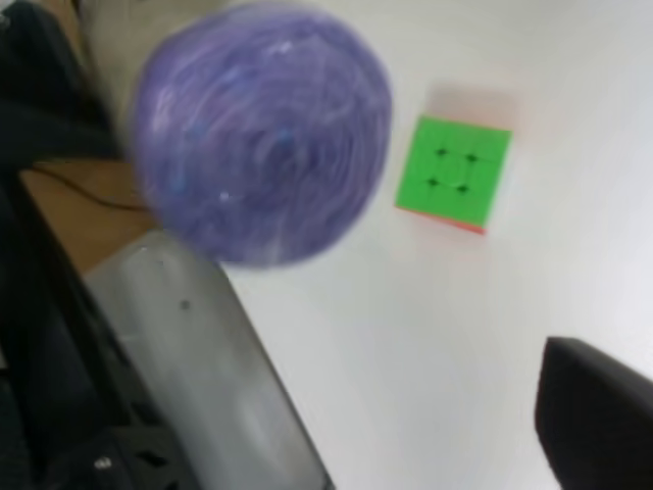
depth from camera for point (569, 60)
A: 187 mm B: 368 mm
Answer: B
depth from camera for point (7, 228)
A: 478 mm B: 960 mm
Answer: A
depth from camera for point (390, 167)
A: 736 mm B: 405 mm C: 223 mm
Answer: B
depth from camera for point (428, 98)
A: 205 mm B: 396 mm C: 106 mm D: 55 mm
Answer: B
depth from camera for point (27, 359)
A: 485 mm B: 814 mm
Answer: A
depth from camera for point (385, 431)
A: 406 mm B: 187 mm C: 885 mm D: 86 mm
Answer: A
How far is it from point (27, 359) over to point (390, 167)?
A: 137 mm B: 208 mm C: 315 mm D: 477 mm
Answer: C
